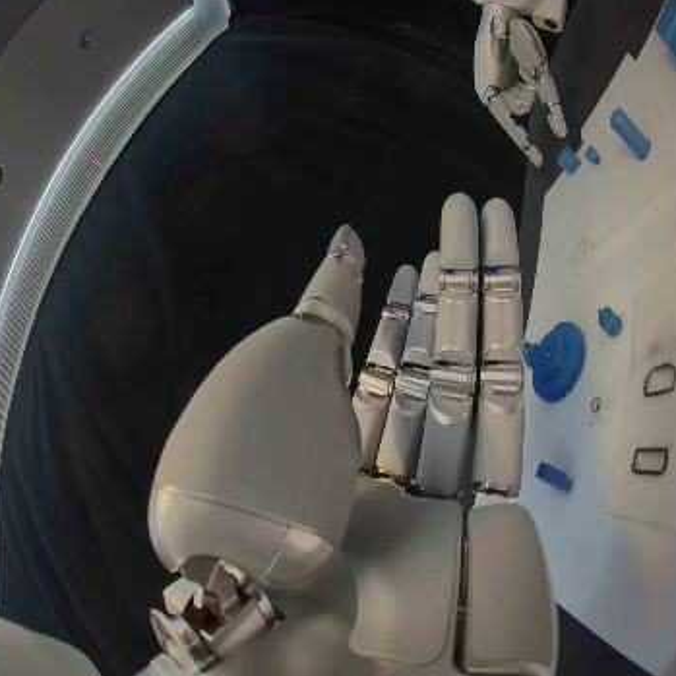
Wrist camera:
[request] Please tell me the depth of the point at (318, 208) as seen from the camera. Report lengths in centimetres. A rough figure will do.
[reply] 66cm.
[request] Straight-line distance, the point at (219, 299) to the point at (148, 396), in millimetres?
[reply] 311mm.
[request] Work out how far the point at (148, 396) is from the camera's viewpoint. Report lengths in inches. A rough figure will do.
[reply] 24in.
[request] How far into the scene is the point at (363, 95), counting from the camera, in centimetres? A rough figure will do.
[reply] 72cm.
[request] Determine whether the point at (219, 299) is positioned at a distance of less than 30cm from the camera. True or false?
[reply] False.
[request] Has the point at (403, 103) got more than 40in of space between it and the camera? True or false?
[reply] False.
